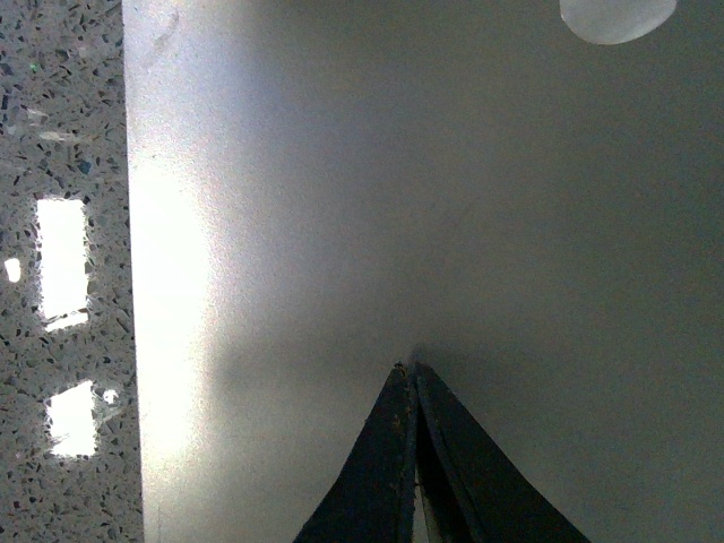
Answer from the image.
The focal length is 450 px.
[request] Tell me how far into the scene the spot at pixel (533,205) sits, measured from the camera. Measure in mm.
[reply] Looks like 103 mm.
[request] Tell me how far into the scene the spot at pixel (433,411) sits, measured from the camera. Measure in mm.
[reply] Looks like 80 mm.
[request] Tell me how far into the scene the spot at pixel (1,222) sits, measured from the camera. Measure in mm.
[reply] Looks like 106 mm.
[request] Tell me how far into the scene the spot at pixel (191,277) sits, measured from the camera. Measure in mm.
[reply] Looks like 101 mm.
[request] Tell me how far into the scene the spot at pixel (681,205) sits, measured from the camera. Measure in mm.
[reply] Looks like 106 mm.
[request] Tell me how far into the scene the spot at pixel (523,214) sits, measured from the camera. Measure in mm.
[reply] Looks like 103 mm.
